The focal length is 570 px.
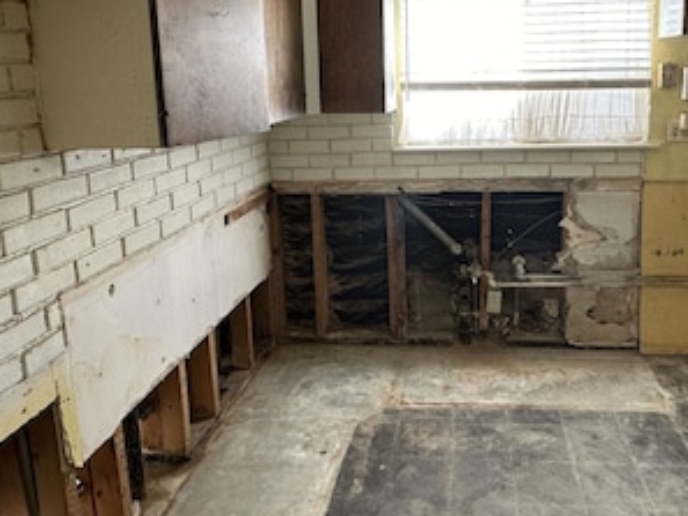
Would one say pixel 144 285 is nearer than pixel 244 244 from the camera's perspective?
Yes

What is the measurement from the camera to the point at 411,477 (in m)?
2.50

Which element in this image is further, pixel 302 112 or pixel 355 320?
pixel 355 320

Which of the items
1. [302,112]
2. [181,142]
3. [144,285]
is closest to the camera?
[181,142]

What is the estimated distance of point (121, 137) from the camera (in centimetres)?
154

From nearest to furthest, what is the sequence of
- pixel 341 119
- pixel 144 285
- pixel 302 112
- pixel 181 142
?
pixel 181 142, pixel 144 285, pixel 302 112, pixel 341 119

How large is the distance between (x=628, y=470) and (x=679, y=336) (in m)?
1.26

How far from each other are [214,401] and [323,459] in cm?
66

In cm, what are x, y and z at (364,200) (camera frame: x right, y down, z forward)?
(15, -38, 353)

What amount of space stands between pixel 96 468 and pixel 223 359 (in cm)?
123

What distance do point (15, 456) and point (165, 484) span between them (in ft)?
2.62

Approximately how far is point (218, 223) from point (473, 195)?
1.48 m

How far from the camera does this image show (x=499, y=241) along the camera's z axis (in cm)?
342

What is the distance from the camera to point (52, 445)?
1932 mm

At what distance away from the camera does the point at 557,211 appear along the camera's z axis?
3.28 metres

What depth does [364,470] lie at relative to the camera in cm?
258

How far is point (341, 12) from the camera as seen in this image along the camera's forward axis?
2748 millimetres

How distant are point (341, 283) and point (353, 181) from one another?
0.66 m

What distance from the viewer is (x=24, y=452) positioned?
1.96m

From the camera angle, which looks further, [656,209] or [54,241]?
[656,209]

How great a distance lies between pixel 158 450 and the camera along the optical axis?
9.24 feet

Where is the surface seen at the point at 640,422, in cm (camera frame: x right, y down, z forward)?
(141, 75, 270)

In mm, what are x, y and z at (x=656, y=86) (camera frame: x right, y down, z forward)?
(1766, -965, 2913)
